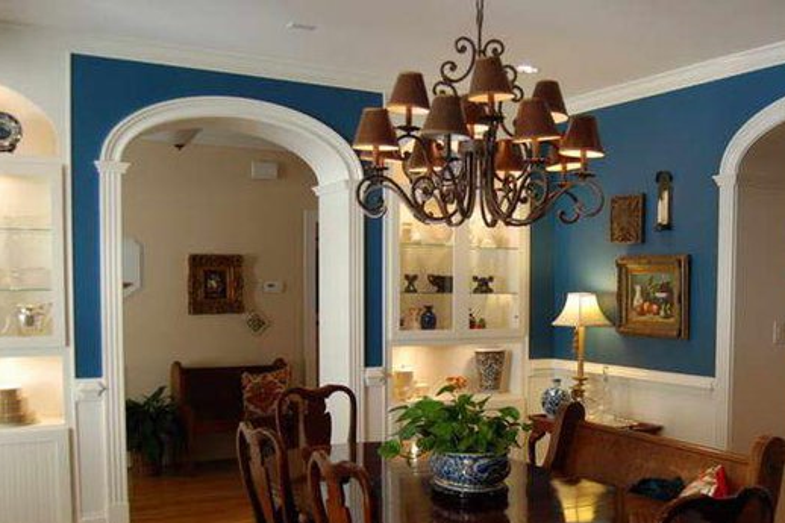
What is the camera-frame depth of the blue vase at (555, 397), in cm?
575.0
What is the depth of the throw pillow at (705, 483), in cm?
303.1
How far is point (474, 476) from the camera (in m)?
3.10
